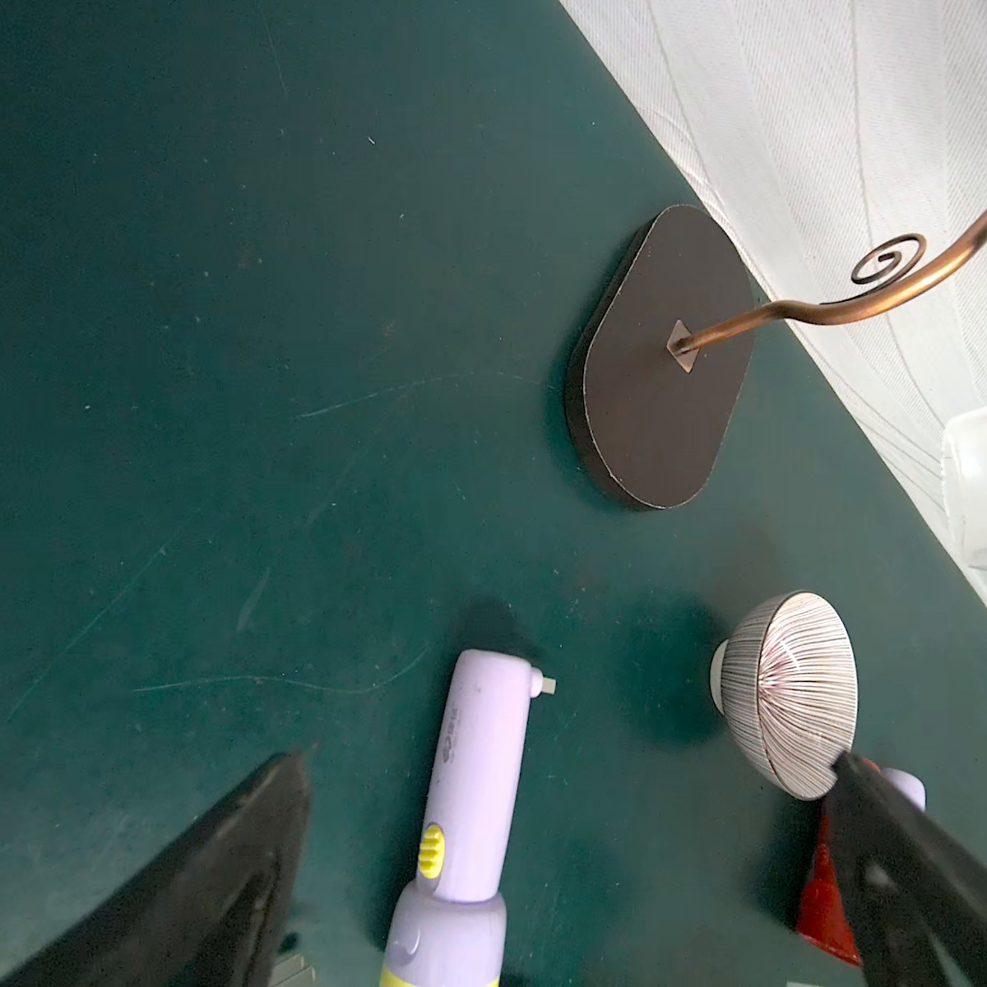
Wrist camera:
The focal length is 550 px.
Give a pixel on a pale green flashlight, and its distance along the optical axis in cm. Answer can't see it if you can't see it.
can't see it
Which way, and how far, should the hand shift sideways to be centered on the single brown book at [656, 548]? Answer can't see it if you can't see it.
can't see it
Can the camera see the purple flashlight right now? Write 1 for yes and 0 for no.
1
